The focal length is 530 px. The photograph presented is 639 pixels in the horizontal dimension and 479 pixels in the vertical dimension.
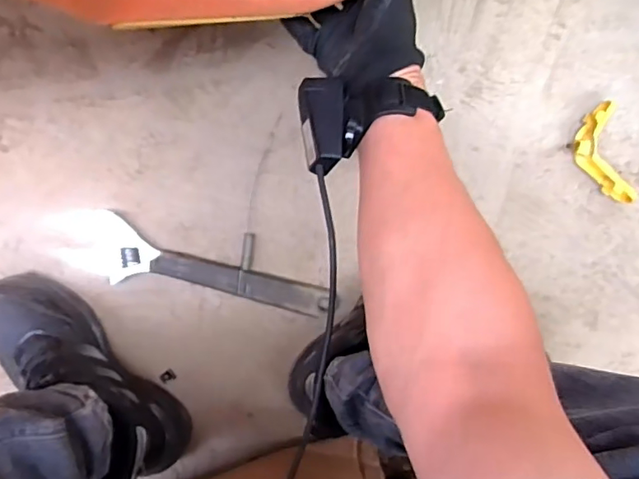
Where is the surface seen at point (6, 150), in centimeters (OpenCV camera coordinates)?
(-33.4, -9.6, 59.2)

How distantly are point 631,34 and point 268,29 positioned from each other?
419 mm

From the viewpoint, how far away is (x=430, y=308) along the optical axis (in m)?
0.288

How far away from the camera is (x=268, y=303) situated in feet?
1.987

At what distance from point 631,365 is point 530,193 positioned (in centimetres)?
25.9

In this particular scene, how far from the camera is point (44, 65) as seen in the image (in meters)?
0.585

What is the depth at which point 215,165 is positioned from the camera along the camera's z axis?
1.986 feet

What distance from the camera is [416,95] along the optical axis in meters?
0.397

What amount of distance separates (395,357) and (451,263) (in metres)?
0.061

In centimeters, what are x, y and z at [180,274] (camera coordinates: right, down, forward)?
(-15.5, 3.9, 60.6)

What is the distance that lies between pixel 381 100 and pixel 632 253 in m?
0.439

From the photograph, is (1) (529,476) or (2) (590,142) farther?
(2) (590,142)

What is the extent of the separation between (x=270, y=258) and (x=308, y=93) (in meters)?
0.262

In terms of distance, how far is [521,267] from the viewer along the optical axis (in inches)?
25.70

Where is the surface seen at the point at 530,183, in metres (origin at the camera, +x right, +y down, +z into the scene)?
(0.254, -0.068, 0.627)

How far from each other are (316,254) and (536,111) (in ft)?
1.017

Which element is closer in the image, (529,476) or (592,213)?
(529,476)

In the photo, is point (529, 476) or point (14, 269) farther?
point (14, 269)

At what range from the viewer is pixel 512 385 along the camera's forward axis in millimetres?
255

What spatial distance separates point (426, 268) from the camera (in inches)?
11.80

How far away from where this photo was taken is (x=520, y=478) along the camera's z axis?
20.8cm
